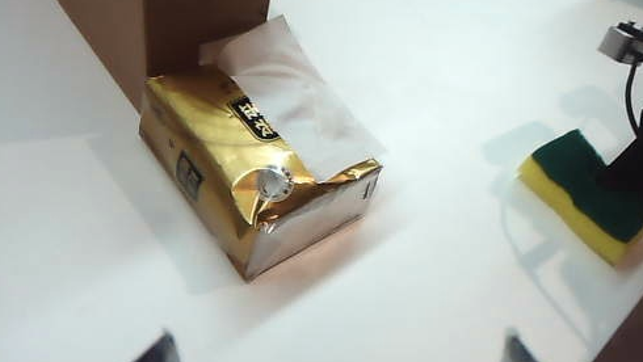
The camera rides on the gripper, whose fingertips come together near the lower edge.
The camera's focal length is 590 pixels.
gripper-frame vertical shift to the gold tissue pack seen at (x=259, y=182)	12.3 centimeters down.
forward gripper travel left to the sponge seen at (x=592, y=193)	32.9 centimeters.
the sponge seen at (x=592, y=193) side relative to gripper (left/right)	Right.
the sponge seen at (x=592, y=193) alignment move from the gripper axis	16.4 centimeters right, 20.6 centimeters down.
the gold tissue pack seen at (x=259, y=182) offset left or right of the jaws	7.4 centimeters left.
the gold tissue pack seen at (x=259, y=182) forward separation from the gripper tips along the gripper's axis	22.4 centimeters.
